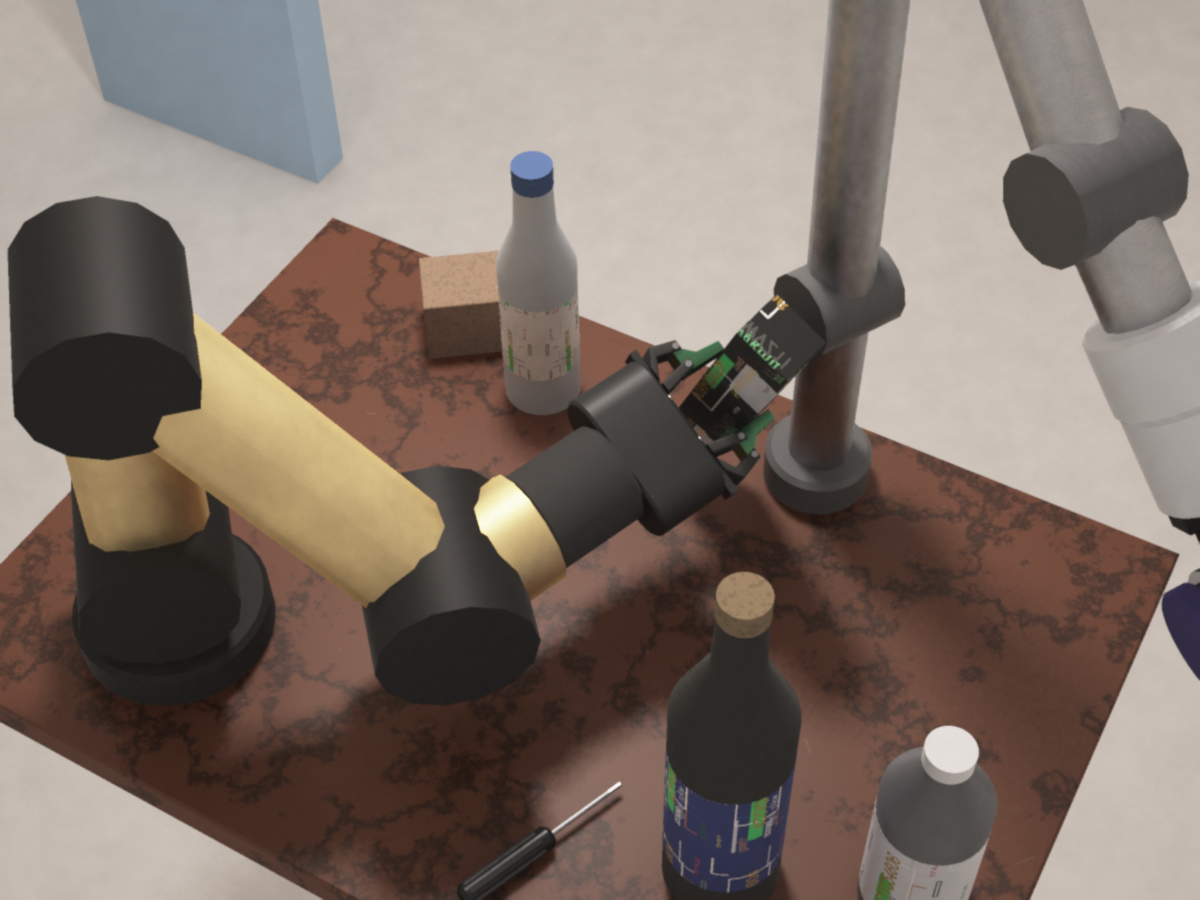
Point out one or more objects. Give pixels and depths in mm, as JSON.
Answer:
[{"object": "bottle", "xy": [929, 822], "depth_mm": 1004}]

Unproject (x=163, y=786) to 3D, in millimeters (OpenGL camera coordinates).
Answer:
(-292, -225, -1182)

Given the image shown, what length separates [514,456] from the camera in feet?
4.473

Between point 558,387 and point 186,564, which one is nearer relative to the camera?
point 186,564

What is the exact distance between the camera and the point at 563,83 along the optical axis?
123.05 inches

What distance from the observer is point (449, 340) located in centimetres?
141.6

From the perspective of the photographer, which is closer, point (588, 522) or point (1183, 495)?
point (1183, 495)

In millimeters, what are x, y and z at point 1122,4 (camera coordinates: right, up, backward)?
(964, 822, -3258)

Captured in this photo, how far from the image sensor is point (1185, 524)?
3.160ft

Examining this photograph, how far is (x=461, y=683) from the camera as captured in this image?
3.688 feet

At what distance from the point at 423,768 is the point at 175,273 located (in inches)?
14.84

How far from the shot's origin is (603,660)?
124.2 centimetres

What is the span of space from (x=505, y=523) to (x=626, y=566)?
201 mm

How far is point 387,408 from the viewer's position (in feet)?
4.581

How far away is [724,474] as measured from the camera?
1.181 metres

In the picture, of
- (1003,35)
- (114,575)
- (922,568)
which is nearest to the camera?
(1003,35)

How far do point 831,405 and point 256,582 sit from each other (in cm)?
42.5

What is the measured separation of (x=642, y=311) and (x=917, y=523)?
1479 mm
